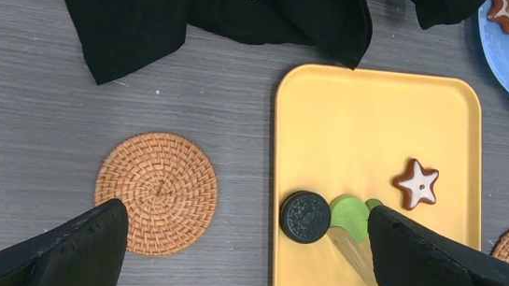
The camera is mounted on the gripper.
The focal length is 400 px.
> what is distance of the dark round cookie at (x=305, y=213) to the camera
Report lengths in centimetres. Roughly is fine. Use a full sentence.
Measured from the camera, the dark round cookie at (x=305, y=213) is 35 centimetres away.
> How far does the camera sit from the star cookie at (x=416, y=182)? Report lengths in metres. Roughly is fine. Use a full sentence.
The range from the camera to the star cookie at (x=416, y=182) is 0.38 metres.
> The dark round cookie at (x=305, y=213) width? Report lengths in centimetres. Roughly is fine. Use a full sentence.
The dark round cookie at (x=305, y=213) is approximately 5 centimetres in width.
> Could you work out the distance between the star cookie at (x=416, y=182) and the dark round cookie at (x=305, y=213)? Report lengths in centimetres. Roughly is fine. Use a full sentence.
The straight-line distance between the star cookie at (x=416, y=182) and the dark round cookie at (x=305, y=213) is 12 centimetres.
